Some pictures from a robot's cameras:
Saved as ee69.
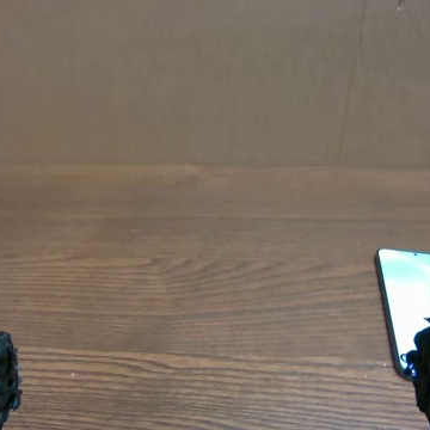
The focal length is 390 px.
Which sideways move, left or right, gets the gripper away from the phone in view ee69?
Left
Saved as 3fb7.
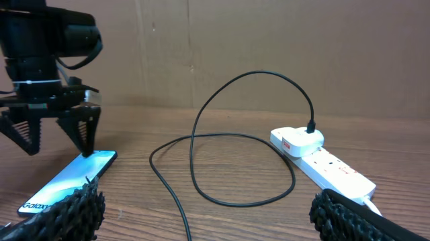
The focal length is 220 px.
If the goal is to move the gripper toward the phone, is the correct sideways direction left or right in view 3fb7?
Left
